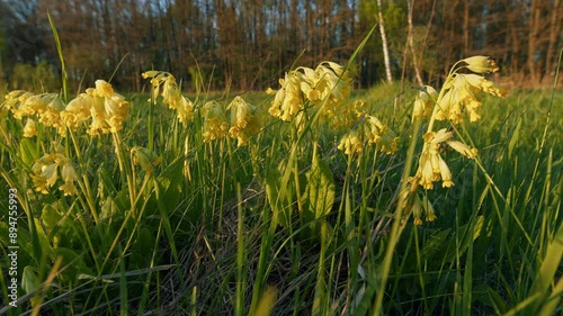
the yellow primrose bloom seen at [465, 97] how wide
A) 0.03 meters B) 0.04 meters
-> B) 0.04 meters
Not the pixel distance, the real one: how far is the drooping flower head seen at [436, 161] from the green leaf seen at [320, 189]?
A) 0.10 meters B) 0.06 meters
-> A) 0.10 meters
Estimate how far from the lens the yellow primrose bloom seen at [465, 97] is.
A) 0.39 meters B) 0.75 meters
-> A) 0.39 meters
